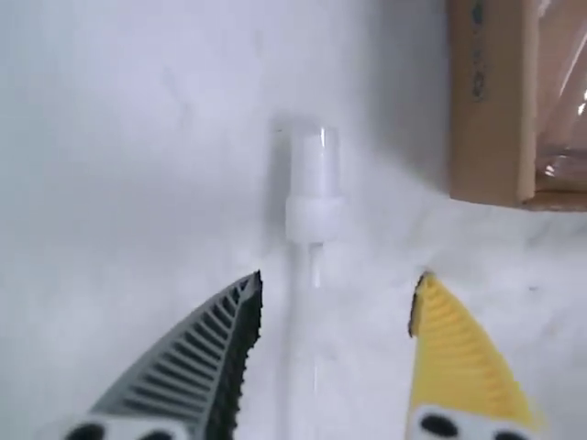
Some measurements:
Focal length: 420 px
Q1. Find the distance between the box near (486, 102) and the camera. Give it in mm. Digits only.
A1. 132

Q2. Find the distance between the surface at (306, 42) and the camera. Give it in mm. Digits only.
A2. 152

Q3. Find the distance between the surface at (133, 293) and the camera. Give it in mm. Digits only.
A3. 163

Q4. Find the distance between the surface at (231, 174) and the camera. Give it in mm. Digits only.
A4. 157

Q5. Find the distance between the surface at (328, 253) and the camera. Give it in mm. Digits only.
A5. 159

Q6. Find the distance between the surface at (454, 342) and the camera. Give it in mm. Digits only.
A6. 100

